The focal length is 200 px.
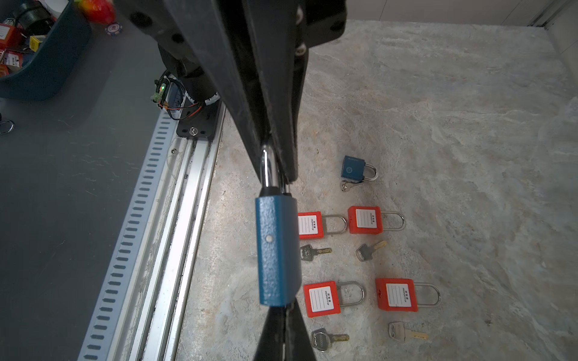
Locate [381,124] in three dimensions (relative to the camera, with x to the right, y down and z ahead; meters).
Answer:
(0.201, -0.129, 0.397)

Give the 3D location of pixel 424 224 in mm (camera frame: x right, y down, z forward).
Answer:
(240, 46, 332)

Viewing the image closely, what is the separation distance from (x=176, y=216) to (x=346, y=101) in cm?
38.5

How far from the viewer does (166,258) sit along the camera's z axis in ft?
1.075

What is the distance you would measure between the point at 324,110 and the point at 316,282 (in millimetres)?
303

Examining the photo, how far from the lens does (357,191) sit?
0.353 m

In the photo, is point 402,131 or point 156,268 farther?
point 402,131

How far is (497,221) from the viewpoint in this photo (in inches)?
13.06

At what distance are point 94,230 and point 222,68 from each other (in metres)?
0.400

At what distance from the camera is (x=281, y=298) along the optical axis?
78mm

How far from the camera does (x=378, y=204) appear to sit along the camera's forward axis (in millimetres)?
345

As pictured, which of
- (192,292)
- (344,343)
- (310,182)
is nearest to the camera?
(344,343)

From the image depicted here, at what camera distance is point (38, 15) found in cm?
43.2

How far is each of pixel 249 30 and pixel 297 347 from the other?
0.328ft

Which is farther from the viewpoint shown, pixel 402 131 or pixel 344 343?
pixel 402 131

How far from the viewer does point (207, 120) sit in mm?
393

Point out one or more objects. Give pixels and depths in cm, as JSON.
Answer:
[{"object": "loose key", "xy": [325, 339], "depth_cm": 28.3}]

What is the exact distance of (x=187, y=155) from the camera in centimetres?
38.1
